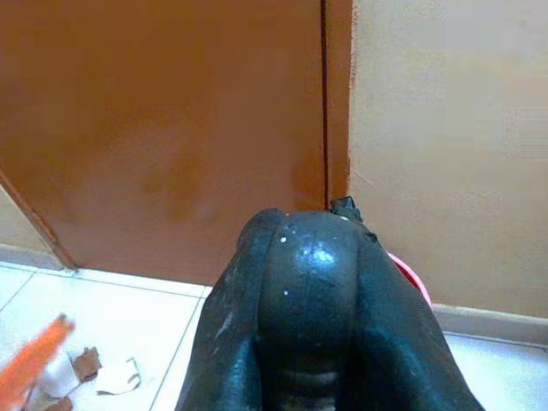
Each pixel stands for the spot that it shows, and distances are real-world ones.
The vector from the spot at pixel [477, 317] to the spot at pixel [99, 304] has a length of 929 millimetres.
The difference in camera distance, the spot at pixel [477, 317] minus the spot at pixel [277, 293], is 715 millimetres.
The depth of the spot at pixel [493, 324] is 772 millimetres.
From the viewpoint of this photo, the spot at pixel [99, 304] is 970 millimetres away.
The straight-line distance between the spot at pixel [345, 203] and the spot at pixel [428, 237] is 630 millimetres.
The spot at pixel [277, 293] and the spot at pixel [369, 103] sit about 499 millimetres from each other.
The spot at pixel [345, 203] has a depth from the camera of 86 millimetres.
Between the spot at pixel [428, 237] and the spot at pixel [369, 103], the lens is nearest to the spot at pixel [369, 103].
